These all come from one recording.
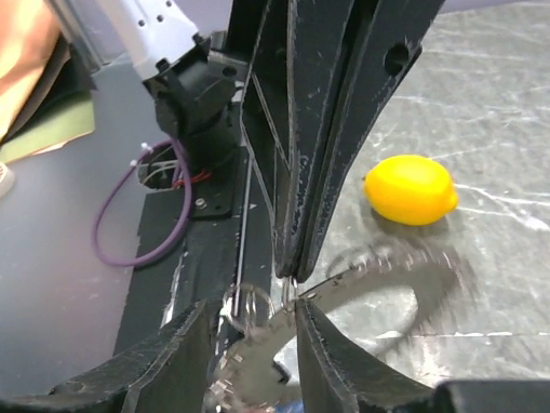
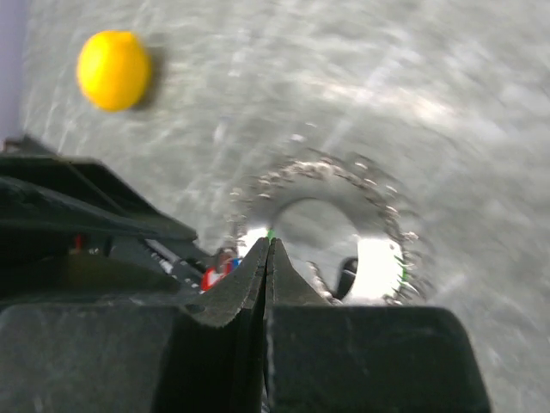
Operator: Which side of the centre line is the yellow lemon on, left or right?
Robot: Left.
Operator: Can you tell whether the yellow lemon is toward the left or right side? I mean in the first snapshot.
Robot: Right.
